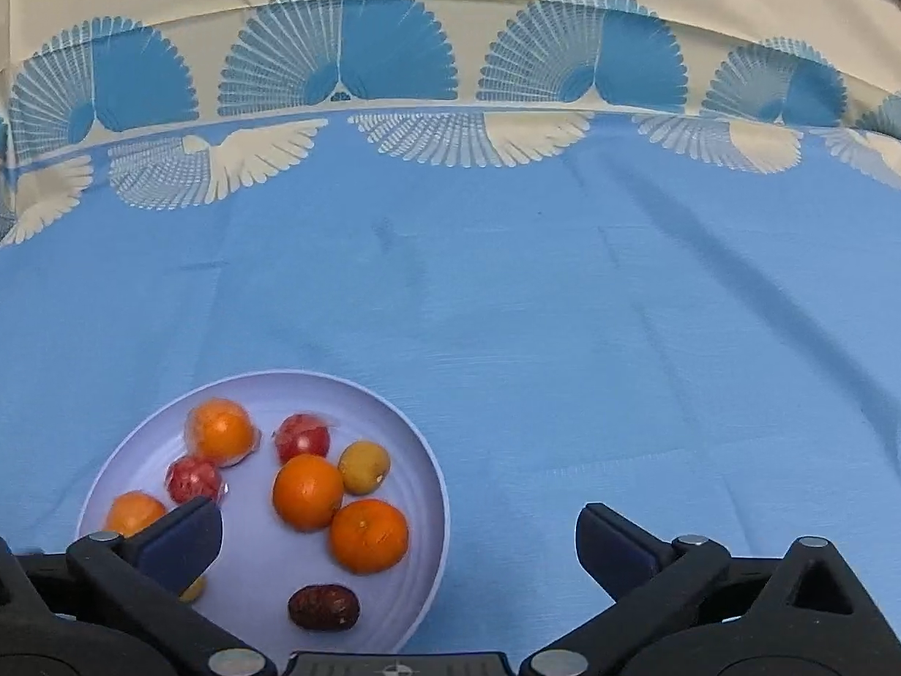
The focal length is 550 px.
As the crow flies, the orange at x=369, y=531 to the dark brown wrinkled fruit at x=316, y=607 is 4 centimeters.
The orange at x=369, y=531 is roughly 4 centimeters across.
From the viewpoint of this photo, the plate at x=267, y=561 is 26 centimeters away.
